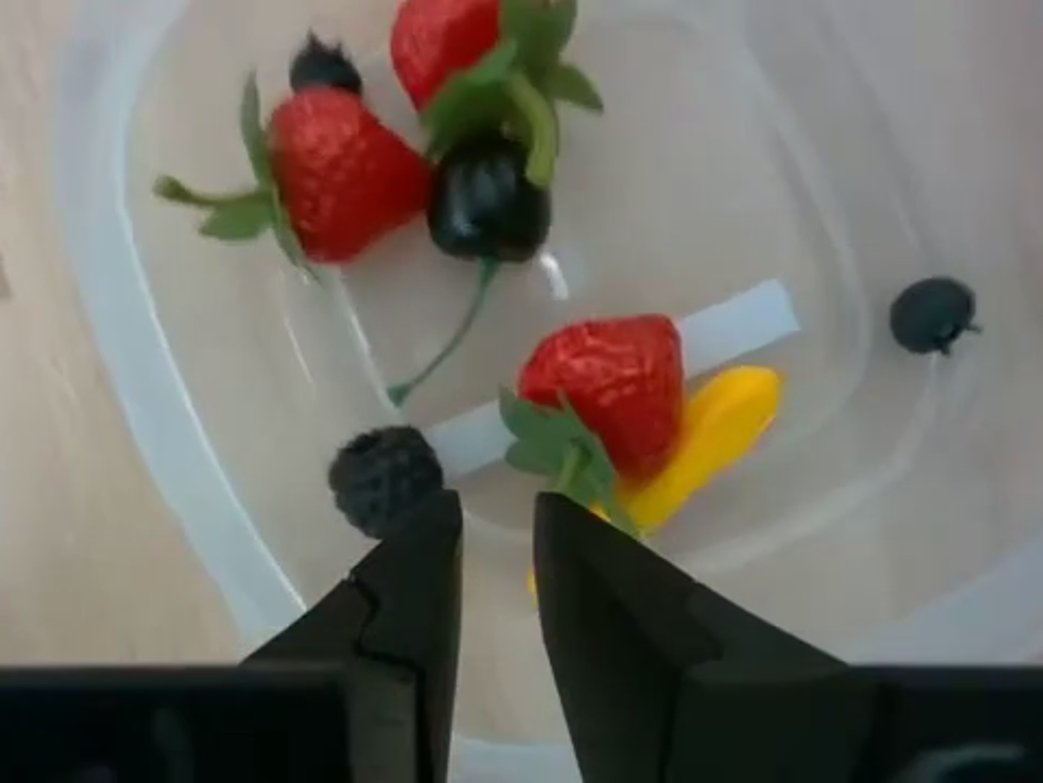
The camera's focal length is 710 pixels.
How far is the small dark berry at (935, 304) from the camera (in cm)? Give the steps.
True span: about 1.5 cm
Edges: (935, 277), (935, 351)
Span in the image = 351 - 277 = 74 px
Distance from the camera = focal length * true span / span in the image = 710 * 1.5 / 74 = 14.4 cm
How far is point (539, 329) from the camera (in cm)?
15.9
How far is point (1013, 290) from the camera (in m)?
0.152
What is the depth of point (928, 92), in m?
0.152
